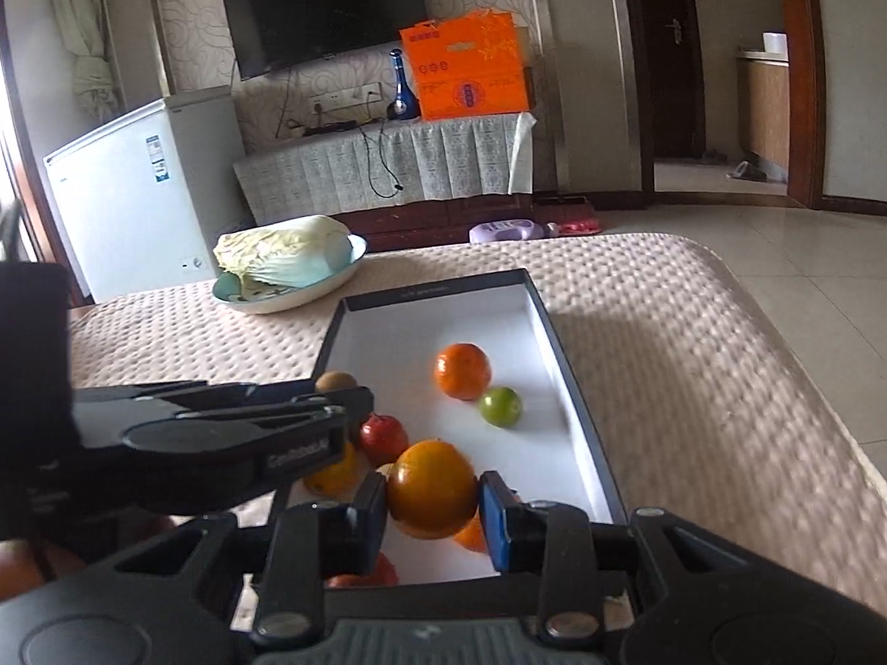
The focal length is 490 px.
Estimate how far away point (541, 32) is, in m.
1.709
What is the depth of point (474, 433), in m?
0.325
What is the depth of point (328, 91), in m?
2.037
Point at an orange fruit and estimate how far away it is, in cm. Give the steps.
Location: (430, 489)
Edges: (432, 440), (432, 539)
Apparent size = 539 - 440 = 99 px
True size: about 2.7 cm
Depth = focal length * true size / apparent size = 490 * 2.7 / 99 = 13.4 cm
